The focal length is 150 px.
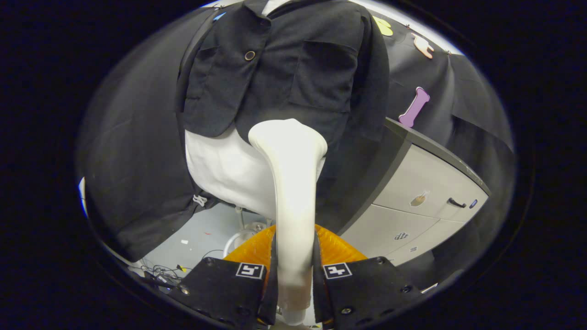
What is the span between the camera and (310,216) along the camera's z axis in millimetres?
122

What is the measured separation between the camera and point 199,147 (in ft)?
0.916

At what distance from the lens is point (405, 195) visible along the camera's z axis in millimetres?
250

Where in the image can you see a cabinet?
(426, 183)

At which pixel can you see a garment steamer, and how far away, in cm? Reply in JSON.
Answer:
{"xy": [293, 183], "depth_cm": 13.2}

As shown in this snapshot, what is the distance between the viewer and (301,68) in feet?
0.638

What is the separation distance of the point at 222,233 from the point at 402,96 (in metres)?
1.773

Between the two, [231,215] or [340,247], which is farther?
[231,215]

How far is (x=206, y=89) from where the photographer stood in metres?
0.221

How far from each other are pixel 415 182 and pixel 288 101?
0.304 metres

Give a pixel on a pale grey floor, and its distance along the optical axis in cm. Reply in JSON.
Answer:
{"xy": [202, 234], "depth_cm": 96.0}

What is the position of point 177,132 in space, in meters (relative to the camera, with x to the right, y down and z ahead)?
(-0.804, -0.265, 0.708)

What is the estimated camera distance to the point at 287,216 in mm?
118

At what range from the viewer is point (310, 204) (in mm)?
128

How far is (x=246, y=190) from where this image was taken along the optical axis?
30.9 cm

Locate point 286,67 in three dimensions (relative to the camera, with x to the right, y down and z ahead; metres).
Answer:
(-0.019, -0.195, 0.197)

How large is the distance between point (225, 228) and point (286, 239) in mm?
1355

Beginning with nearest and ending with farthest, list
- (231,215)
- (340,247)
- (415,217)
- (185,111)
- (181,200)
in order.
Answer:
(340,247), (185,111), (415,217), (181,200), (231,215)

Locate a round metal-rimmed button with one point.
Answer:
(249, 55)

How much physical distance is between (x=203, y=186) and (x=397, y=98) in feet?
3.159

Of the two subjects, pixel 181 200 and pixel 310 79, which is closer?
pixel 310 79

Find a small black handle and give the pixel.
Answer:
[455, 203]
